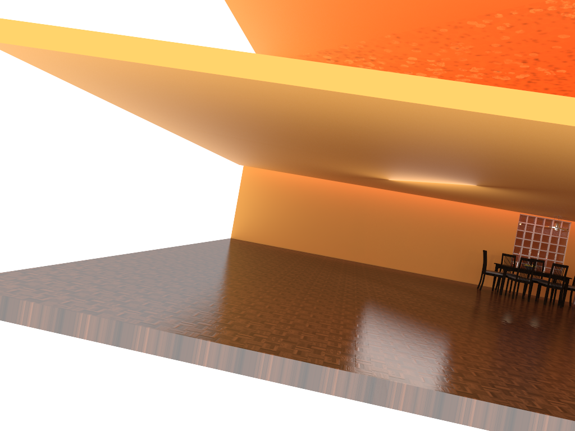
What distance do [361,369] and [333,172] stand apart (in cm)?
604

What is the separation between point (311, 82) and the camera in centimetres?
315

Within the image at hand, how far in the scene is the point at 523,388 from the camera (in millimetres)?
3426

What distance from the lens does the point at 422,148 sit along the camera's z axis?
4.68m

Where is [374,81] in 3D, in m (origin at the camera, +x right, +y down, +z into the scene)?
(0.54, -0.83, 3.10)

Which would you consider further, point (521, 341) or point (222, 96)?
point (521, 341)

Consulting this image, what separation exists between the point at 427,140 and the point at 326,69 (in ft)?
4.85

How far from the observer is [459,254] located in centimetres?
1113

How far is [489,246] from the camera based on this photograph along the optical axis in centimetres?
1105

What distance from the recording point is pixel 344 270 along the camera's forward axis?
903 centimetres

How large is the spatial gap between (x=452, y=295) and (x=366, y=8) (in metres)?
4.78

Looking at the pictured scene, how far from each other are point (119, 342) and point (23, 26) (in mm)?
2257

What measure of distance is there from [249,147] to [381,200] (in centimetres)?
495

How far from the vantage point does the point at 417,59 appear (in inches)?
376

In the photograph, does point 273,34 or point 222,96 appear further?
point 273,34

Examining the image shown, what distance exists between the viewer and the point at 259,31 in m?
9.56

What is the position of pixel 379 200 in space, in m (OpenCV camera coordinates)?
(2.11, -0.34, 11.36)

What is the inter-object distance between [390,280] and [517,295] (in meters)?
3.16

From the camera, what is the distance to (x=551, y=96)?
2964mm

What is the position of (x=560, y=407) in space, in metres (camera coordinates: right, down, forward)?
(1.73, 1.21, 3.15)

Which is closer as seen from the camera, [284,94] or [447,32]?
[284,94]

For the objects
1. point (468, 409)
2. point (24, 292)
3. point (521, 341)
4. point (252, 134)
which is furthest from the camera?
point (252, 134)

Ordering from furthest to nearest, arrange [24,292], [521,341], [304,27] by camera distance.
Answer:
1. [304,27]
2. [521,341]
3. [24,292]
